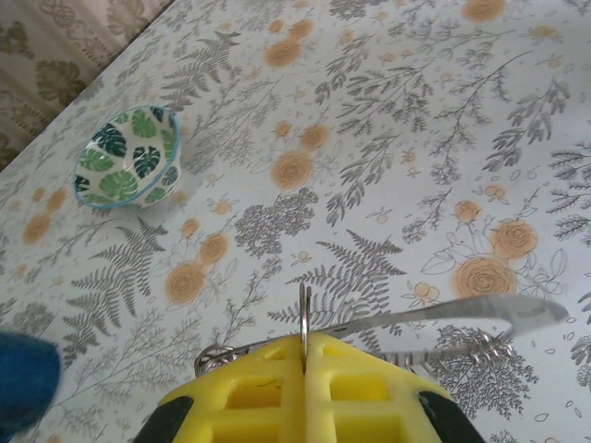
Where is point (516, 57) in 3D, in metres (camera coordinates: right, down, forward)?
(0.201, -0.152, 0.329)

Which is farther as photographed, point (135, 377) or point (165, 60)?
point (165, 60)

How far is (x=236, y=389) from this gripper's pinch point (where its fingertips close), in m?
0.026

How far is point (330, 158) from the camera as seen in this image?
0.344 metres

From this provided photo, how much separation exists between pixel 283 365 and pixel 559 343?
0.233m

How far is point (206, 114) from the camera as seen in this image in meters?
0.426

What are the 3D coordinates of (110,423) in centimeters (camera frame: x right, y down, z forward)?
(-15.7, 16.8, 29.7)

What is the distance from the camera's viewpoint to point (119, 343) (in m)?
0.328

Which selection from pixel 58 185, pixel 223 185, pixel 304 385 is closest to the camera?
pixel 304 385

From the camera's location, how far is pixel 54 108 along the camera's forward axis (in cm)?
53.6

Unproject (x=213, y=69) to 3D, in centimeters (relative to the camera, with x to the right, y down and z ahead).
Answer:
(-10.9, -19.6, 46.1)

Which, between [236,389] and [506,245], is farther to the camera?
[506,245]

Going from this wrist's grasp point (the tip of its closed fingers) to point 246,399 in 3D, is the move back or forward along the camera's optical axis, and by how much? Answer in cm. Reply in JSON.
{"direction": "back", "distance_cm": 2.0}

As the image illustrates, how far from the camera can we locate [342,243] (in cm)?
30.3

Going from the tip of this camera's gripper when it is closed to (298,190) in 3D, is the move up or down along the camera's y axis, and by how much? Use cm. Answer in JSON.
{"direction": "up", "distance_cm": 6.4}

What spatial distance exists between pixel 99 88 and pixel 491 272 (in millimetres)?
561

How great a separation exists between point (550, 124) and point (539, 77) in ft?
0.172

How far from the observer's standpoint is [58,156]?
48.4cm

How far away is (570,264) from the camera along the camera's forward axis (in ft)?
0.802

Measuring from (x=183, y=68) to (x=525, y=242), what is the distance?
1.473ft

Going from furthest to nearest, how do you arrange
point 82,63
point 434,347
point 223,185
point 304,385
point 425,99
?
point 82,63 → point 223,185 → point 425,99 → point 434,347 → point 304,385

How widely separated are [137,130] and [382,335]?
0.330m

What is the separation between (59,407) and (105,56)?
49.0 centimetres

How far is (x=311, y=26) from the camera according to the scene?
438 mm

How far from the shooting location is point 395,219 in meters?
0.297

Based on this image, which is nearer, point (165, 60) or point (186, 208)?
point (186, 208)

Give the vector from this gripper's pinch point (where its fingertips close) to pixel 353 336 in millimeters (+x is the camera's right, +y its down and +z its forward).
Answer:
(39, 51, 174)
